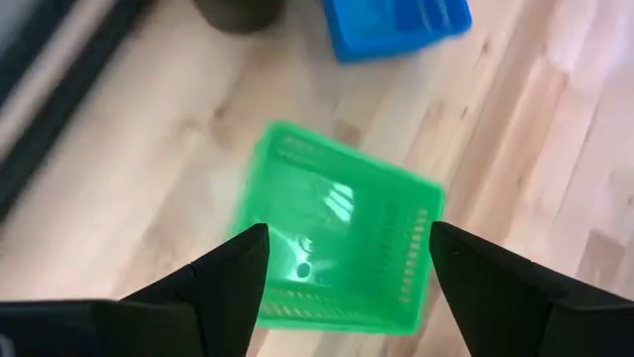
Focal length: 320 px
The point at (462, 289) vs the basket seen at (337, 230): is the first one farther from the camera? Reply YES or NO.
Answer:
NO
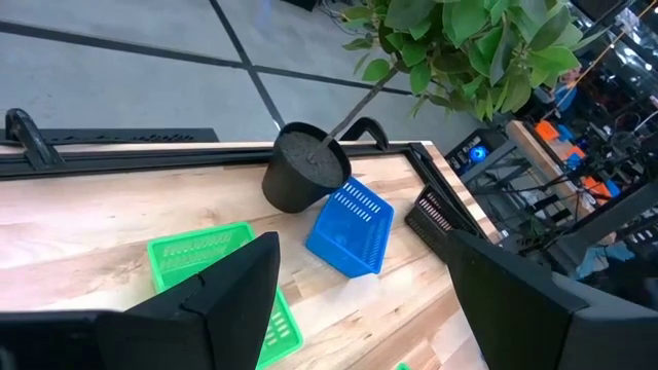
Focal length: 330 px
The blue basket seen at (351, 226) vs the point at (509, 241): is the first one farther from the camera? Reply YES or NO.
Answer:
NO
